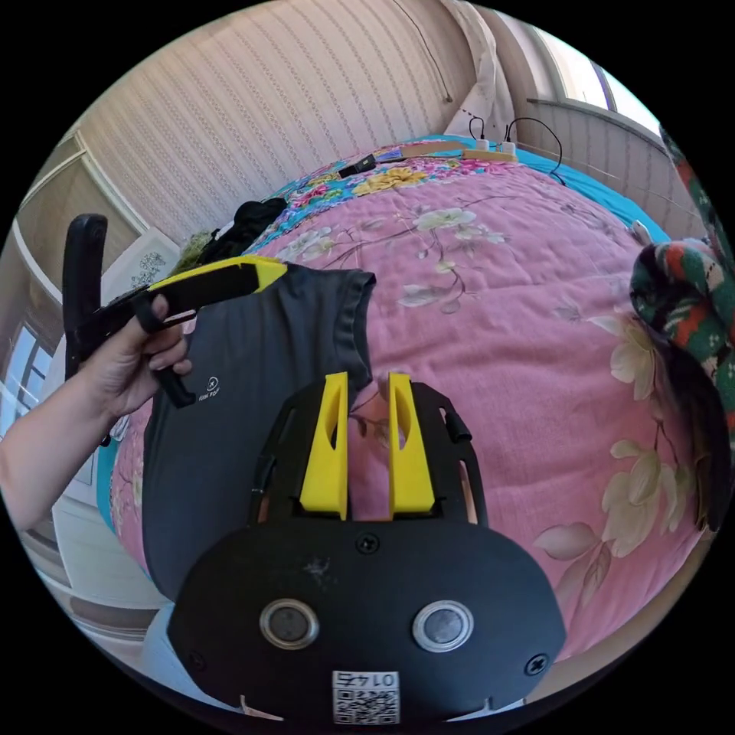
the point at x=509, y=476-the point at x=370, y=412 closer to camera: The point at x=509, y=476.
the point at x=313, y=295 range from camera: 10.0 in.
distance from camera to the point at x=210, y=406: 9.9 in.
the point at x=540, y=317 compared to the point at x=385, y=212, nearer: The point at x=540, y=317.
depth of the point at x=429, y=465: 2.7 in.
